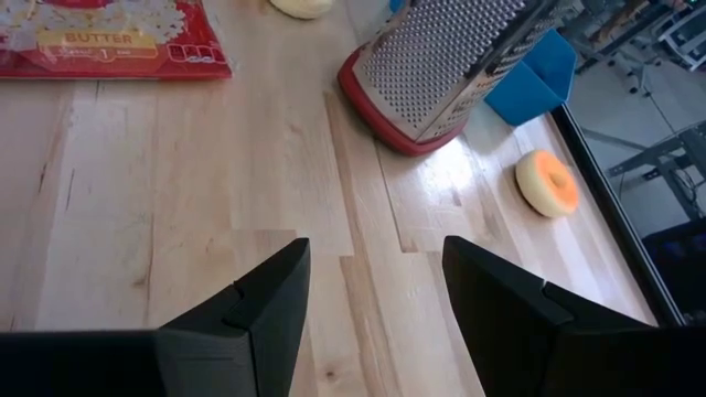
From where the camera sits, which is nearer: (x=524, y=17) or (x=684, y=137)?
(x=524, y=17)

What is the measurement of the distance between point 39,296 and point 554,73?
0.626m

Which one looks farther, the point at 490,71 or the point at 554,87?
the point at 554,87

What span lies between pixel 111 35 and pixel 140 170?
94 millimetres

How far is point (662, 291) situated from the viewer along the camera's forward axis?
434 millimetres

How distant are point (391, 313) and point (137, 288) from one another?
16.4cm

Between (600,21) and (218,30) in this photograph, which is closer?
(218,30)

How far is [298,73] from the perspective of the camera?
1.063ft

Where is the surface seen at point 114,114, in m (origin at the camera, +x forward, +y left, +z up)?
(0.227, 0.152, 0.052)

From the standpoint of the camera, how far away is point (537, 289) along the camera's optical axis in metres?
0.071

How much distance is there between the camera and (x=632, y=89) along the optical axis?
12.709 feet

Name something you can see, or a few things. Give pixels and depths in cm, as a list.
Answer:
- table (463, 182): 37.1 cm

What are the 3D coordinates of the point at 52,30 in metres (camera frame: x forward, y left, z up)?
(0.216, 0.182, 0.100)

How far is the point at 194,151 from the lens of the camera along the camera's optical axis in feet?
0.797

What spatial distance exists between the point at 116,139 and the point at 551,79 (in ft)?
1.789

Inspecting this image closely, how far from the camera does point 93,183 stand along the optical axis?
20.4cm

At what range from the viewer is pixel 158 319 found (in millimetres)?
191

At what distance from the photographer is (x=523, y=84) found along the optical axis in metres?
0.429
